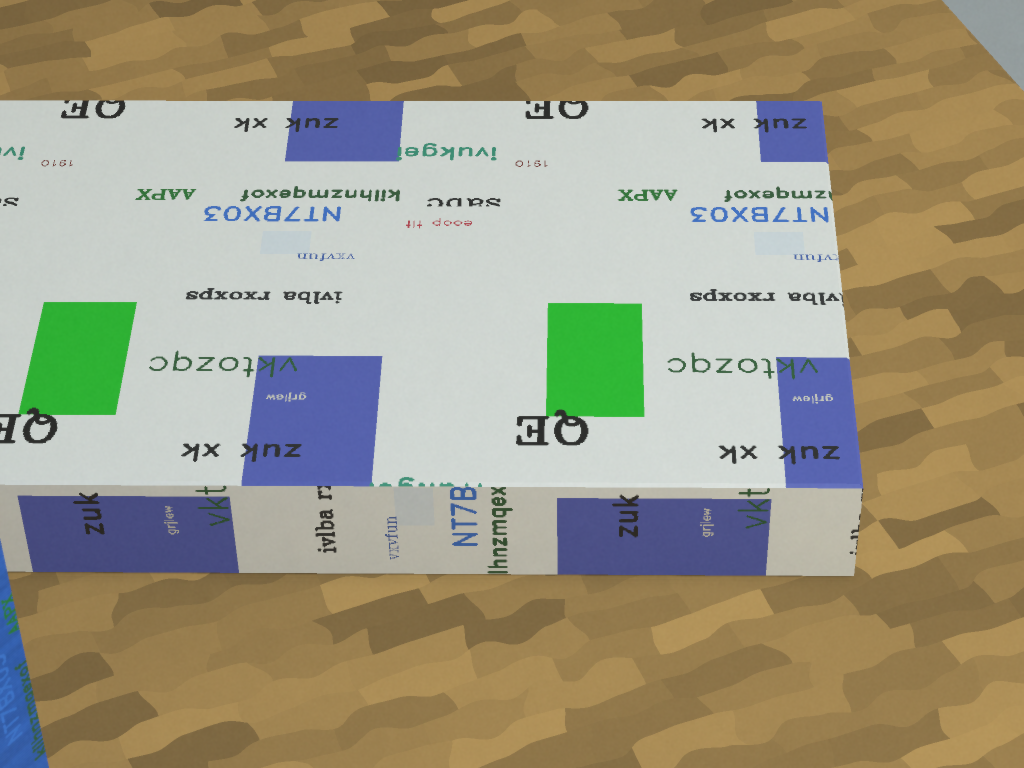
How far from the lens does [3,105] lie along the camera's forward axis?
2.499 ft

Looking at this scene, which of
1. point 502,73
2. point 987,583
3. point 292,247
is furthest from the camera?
point 502,73

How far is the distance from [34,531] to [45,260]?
8.6cm

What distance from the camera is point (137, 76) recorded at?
32.54 inches

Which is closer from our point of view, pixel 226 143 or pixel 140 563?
pixel 140 563

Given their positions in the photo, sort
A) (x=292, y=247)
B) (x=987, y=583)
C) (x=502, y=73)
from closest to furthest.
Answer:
(x=987, y=583), (x=292, y=247), (x=502, y=73)

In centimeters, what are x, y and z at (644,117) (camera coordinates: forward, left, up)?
(75.3, -3.8, 7.6)

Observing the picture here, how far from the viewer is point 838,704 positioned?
2.087 ft

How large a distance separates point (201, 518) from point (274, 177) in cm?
12.1

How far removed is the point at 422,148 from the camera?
2.441 ft

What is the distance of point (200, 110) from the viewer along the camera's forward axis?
0.758 m

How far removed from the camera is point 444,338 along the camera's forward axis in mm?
685

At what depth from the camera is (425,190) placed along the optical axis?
2.396 feet

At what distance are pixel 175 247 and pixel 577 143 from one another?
0.387ft

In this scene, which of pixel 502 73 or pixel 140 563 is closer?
pixel 140 563

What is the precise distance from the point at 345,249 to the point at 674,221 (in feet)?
0.295

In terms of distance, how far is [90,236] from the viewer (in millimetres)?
718

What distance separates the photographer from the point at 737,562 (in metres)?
0.663

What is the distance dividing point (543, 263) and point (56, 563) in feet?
0.496

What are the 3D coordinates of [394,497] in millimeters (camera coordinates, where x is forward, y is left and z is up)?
(650, 29, -28)

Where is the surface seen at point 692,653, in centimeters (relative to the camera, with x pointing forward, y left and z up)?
(64.9, -4.4, -6.6)

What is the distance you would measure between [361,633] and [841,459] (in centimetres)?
12.6

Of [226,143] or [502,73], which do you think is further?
[502,73]
